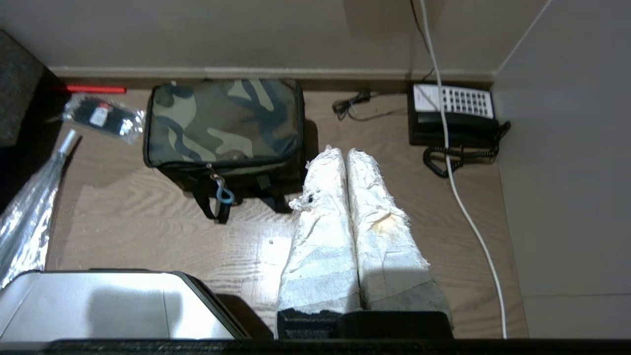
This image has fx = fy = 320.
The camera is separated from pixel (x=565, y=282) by 0.561m.
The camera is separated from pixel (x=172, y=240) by 0.748m.
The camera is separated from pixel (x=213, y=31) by 0.707m.
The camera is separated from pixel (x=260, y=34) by 0.712m.
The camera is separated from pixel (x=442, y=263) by 0.725m.
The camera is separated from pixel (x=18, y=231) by 0.737m.
